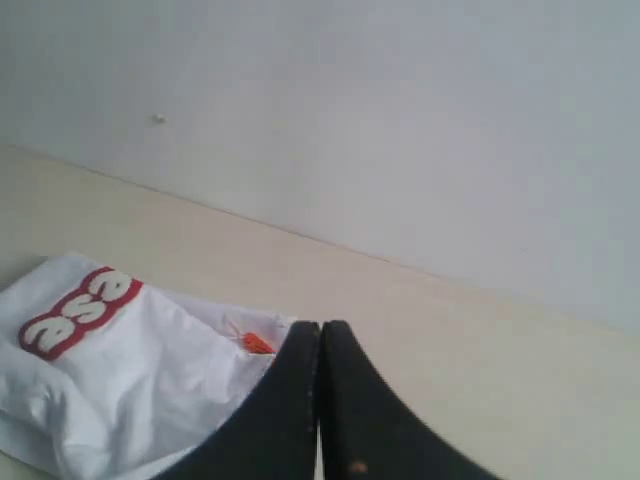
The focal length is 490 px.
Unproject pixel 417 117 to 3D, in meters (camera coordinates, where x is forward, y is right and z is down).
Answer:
(0.593, 0.119, -0.125)

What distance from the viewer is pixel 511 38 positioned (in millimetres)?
513

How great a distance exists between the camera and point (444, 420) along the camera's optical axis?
50.0 cm

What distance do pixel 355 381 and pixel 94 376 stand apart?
42.7cm

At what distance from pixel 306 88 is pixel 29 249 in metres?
0.407

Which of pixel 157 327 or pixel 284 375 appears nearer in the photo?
pixel 284 375

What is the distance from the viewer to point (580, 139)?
0.543 metres

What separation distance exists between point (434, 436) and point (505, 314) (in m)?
0.644

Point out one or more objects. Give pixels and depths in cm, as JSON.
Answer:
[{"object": "shirt", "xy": [129, 389], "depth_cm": 45.6}, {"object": "logo", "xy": [75, 312], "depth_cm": 49.8}]

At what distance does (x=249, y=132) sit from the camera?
690 millimetres

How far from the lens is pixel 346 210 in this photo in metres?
0.704

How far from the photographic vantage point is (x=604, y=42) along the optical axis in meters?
0.486

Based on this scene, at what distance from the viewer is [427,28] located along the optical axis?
53.6cm

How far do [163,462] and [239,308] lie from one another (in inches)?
6.94

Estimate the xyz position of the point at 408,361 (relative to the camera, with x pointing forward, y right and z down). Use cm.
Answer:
(56.2, 10.2, 15.9)

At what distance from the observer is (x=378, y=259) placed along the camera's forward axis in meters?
0.728

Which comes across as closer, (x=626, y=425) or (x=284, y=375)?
(x=284, y=375)

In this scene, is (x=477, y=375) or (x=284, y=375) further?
(x=477, y=375)
